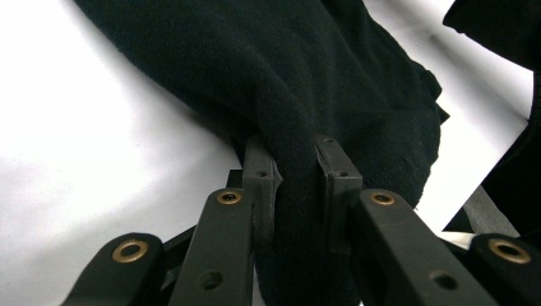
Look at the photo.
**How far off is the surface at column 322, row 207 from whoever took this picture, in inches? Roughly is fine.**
It's roughly 3 in from the lens.

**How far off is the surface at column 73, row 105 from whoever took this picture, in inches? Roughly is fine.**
It's roughly 4 in from the lens.

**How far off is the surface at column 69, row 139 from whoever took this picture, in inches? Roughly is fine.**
It's roughly 4 in from the lens.

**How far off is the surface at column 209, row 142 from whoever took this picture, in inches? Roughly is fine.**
It's roughly 5 in from the lens.

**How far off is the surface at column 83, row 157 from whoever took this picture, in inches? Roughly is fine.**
It's roughly 4 in from the lens.

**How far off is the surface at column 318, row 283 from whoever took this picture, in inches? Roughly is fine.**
It's roughly 3 in from the lens.

